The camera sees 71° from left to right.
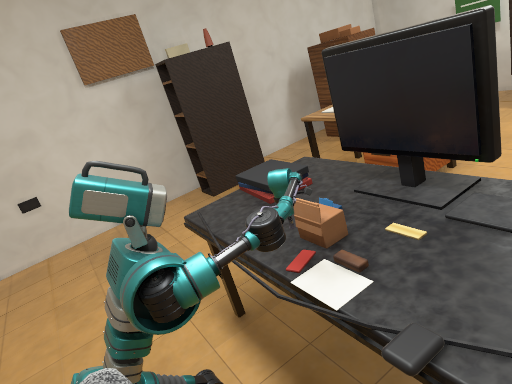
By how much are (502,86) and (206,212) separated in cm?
519.5

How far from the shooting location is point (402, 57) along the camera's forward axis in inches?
51.87

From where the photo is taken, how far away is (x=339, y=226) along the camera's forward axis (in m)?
1.353

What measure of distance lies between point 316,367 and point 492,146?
1.263m

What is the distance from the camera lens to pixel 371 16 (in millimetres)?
6322

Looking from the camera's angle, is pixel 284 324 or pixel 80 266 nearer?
pixel 284 324

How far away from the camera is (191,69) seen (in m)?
4.142

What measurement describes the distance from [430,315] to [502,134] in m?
3.644

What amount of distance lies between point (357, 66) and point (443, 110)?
406 mm

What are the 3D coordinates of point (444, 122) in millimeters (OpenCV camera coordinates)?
(677, -250, 1290)

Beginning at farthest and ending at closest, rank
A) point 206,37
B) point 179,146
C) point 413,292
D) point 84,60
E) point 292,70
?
point 292,70 > point 179,146 > point 206,37 > point 84,60 > point 413,292

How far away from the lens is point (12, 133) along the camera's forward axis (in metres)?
3.866

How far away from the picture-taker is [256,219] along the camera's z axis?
3.064 feet

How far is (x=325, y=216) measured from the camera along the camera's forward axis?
134.1 cm

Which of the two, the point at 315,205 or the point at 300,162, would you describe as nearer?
the point at 315,205

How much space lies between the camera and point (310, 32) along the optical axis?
5694 mm

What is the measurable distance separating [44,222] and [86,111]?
1.376 m

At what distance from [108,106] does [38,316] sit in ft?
8.029

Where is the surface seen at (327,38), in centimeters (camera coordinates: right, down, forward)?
(98.6, -211.7, 495.6)

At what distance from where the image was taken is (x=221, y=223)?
72.33 inches

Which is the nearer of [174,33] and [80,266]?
[80,266]

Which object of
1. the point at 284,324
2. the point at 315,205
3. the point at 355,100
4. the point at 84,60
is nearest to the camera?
the point at 315,205

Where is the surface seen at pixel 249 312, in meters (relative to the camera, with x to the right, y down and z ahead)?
(-0.042, 0.769, 2.295)
